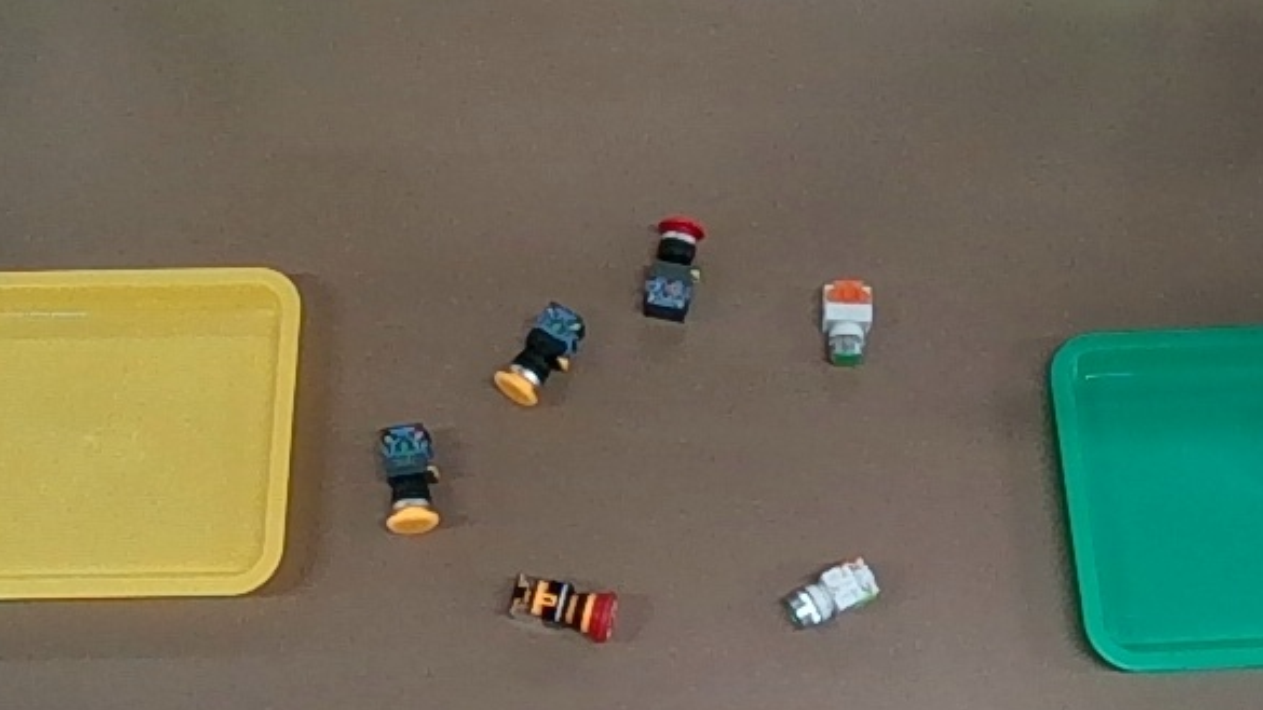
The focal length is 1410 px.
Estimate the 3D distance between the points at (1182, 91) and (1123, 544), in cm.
41.0
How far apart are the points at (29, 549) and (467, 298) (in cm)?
38.7
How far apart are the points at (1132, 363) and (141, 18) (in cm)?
88.7
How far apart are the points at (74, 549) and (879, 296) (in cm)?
65.9
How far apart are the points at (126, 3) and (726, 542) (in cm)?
71.0
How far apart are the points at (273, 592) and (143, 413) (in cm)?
18.2
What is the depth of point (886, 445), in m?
1.102
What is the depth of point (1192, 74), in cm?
120.9
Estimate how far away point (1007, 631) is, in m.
1.057
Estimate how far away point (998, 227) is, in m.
1.163
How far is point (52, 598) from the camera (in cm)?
105.6
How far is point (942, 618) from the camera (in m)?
1.059
